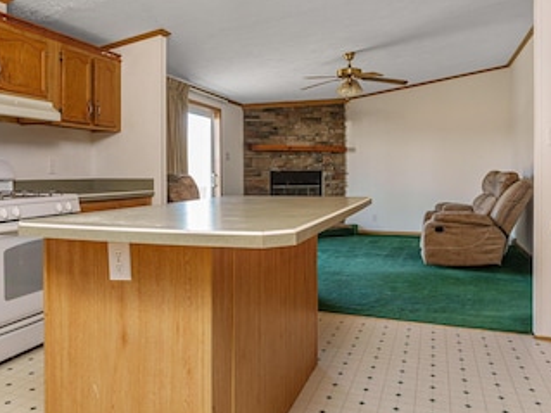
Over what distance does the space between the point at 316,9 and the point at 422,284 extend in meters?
2.63

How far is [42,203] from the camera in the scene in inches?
112

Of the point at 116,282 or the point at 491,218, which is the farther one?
the point at 491,218

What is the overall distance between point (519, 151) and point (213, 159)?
4286 millimetres

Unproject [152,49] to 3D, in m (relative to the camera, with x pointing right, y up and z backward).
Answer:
(-1.09, 1.39, -4.14)

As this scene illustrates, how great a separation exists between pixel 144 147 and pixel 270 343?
2787 millimetres

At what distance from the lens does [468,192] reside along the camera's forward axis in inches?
303

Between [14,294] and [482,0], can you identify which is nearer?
[14,294]

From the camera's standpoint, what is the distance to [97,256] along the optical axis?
4.71 feet

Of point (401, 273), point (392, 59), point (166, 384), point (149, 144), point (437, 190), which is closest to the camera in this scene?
point (166, 384)

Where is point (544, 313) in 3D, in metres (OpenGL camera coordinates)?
(1.68, -0.67, -3.19)

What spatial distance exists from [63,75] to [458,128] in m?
6.07

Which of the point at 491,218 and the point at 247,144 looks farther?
the point at 247,144

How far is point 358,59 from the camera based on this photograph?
5.93m

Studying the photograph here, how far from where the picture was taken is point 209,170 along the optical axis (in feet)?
24.4

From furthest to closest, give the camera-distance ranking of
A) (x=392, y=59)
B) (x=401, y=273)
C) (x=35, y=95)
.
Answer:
(x=392, y=59), (x=401, y=273), (x=35, y=95)

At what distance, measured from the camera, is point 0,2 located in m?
3.04

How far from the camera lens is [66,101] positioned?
140 inches

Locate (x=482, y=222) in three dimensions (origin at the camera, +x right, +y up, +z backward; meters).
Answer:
(2.13, -0.15, -5.21)

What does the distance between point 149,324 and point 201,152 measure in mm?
5951

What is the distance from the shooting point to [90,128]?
391 cm

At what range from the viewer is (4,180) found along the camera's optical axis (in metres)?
3.26

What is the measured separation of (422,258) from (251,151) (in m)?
3.93
